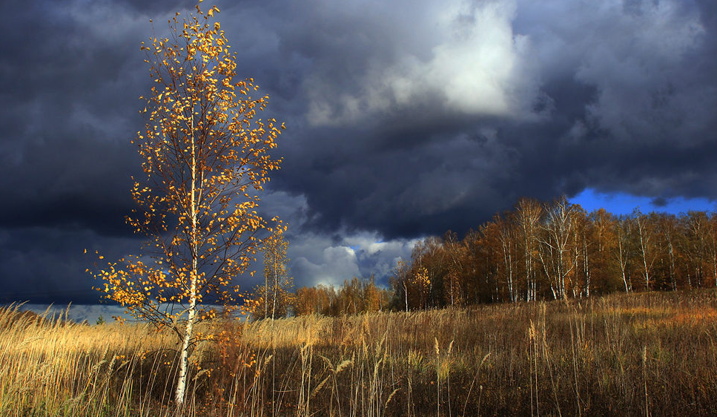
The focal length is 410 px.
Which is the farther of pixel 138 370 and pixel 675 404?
pixel 138 370

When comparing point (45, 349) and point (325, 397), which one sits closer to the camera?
point (325, 397)

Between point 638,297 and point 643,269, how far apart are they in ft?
82.3

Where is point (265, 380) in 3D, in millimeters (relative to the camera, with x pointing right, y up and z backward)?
(-1662, -3074, -7228)

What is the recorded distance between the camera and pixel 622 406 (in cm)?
458

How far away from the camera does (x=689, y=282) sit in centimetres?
3535

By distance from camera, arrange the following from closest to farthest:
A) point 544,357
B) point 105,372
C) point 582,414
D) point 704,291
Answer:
point 582,414
point 544,357
point 105,372
point 704,291

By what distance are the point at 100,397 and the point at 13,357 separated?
2.54 m

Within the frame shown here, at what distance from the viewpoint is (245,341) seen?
7329 millimetres

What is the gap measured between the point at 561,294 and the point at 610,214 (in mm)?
21903

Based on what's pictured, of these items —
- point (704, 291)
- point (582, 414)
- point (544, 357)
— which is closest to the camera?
point (582, 414)

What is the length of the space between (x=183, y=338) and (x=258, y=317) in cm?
870

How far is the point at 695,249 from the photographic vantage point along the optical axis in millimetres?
37289

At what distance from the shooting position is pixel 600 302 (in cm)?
1478

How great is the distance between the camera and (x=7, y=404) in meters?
4.51

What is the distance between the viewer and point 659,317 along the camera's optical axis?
37.5ft

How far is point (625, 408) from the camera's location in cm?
456

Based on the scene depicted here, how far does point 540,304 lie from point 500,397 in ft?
33.8

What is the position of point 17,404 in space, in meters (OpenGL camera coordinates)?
(-4.36, -2.50, -5.12)

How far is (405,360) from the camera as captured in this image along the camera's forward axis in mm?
7601

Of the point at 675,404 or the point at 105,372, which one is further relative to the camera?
the point at 105,372

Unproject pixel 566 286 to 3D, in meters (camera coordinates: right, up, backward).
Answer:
(16.62, -6.22, -32.65)

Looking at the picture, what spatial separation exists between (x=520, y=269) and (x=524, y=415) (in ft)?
109
